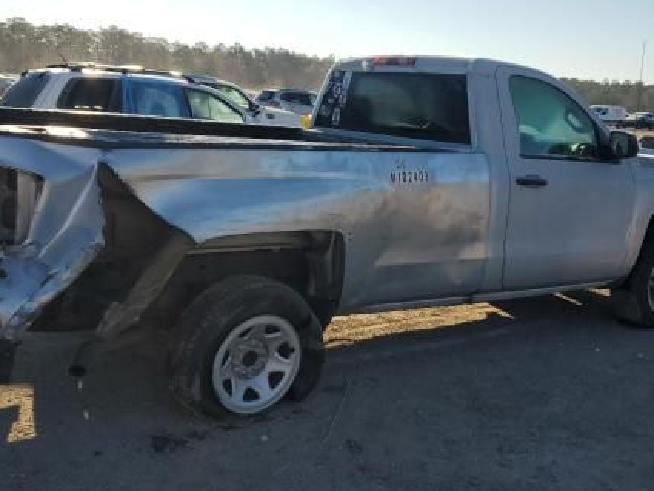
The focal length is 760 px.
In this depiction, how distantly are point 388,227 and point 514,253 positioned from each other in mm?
1202

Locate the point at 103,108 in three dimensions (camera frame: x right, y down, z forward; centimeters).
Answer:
(-266, -164, 913)

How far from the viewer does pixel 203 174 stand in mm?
3695

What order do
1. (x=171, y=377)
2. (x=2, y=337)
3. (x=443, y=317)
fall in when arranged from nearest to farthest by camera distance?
(x=2, y=337) < (x=171, y=377) < (x=443, y=317)

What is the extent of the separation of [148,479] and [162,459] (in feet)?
0.62

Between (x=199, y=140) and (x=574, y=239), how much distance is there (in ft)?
10.1

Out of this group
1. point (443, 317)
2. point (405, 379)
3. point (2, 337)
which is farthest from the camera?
point (443, 317)

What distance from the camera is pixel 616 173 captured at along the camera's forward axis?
581 cm

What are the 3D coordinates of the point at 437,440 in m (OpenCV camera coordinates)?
(0.59, 1.04, 4.07)

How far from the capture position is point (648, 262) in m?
6.19

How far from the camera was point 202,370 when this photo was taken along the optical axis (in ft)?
12.8

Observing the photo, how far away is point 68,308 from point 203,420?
0.96 metres

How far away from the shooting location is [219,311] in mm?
3903

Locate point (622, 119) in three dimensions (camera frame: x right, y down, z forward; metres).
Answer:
(25.14, -10.74, 64.17)

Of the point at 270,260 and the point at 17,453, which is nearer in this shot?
the point at 17,453

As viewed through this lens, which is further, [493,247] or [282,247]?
[493,247]

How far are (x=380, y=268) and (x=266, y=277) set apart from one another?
72cm

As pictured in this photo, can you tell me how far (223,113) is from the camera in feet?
33.7

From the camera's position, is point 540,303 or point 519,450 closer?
point 519,450

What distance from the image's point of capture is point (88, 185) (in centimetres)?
333

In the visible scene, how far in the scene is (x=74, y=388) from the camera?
4.50 m

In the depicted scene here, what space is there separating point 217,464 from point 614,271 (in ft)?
12.3

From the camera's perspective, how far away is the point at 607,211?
18.9ft
